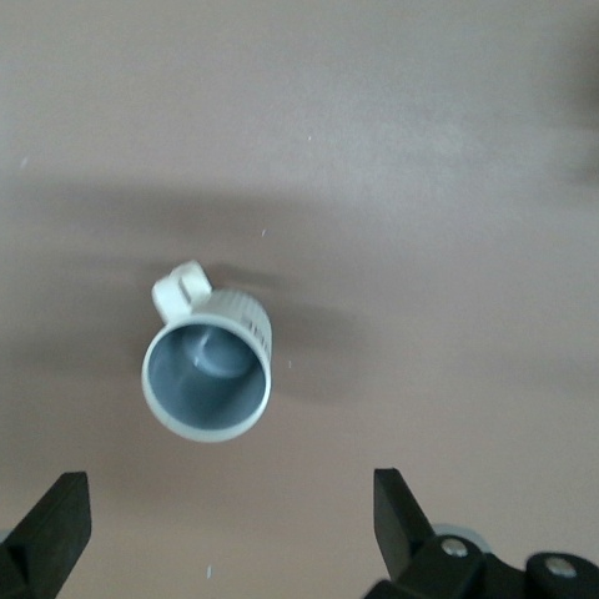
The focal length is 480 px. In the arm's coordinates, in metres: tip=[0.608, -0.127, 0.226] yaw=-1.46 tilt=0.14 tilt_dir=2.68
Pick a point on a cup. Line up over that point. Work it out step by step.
Cup: pixel (207, 361)
Going straight down, the gripper lands at: (270, 307)
Offset right in the image ≈ -0.052 m
Offset up in the image ≈ -0.044 m
Image right, in the arm's axes = (cos(yaw), sin(yaw)) = (cos(-1.46), sin(-1.46)) = (0.111, -0.994)
Image up, in the arm's axes = (-sin(yaw), cos(yaw)) = (0.994, 0.111)
Move = offset right × image right + offset up × image up = -0.052 × (0.111, -0.994) + (-0.044) × (0.994, 0.111) = (-0.050, 0.047) m
Target = tip + move = (0.608, -0.127) + (-0.050, 0.047) = (0.558, -0.080) m
Distance to move = √((-0.050)² + 0.047²) = 0.069 m
Already lined up (within 0.02 m)? 0.069 ≥ 0.02, so no
